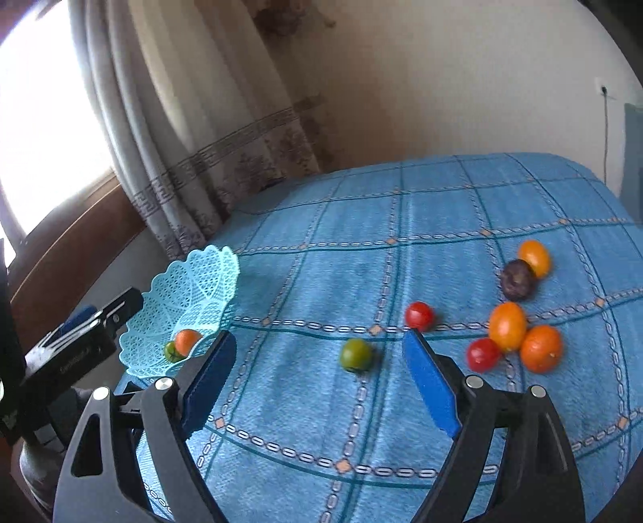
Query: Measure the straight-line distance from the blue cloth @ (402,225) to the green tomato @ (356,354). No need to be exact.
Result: About 199 millimetres, straight-line.
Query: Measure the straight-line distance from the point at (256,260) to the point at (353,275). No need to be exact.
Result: About 162 millimetres, straight-line.
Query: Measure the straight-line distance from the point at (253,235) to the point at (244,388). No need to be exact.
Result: About 285 millimetres, straight-line.
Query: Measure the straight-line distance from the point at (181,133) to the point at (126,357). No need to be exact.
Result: About 451 millimetres, straight-line.
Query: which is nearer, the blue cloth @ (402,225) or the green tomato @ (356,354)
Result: The green tomato, it seems.
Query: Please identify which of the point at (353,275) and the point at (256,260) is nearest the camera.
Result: The point at (353,275), it seems.
